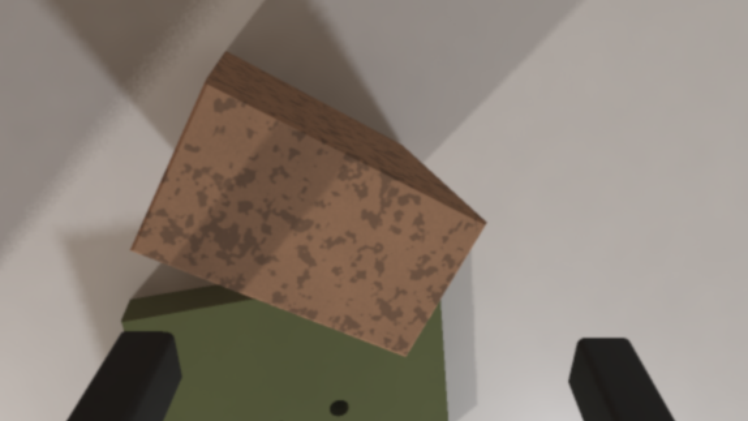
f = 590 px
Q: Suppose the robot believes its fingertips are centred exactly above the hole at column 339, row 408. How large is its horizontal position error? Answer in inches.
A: Approximately 4 inches.
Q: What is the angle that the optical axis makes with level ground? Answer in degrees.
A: Approximately 69 deg.
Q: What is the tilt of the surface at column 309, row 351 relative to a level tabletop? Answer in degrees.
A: Approximately 0 deg.
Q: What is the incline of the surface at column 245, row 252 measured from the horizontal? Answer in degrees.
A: Approximately 0 deg.
